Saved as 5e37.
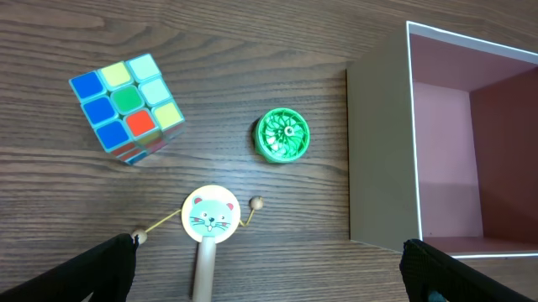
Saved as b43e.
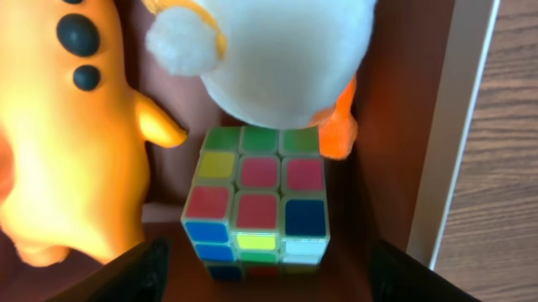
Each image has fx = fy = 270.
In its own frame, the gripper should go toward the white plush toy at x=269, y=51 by 0.1 centimetres to the right and 6.3 centimetres up.
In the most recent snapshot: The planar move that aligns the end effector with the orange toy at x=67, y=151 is 8.3 centimetres to the left and 2.3 centimetres up.
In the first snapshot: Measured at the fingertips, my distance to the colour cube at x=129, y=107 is 14.7 centimetres.
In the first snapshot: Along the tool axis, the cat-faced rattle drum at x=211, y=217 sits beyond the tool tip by 11.5 centimetres.
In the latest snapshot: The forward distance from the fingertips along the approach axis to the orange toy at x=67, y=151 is 3.0 centimetres.
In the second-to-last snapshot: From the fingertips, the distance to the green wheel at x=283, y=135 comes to 16.5 centimetres.
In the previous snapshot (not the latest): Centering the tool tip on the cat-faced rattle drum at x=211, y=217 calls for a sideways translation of 5.0 centimetres to the left.
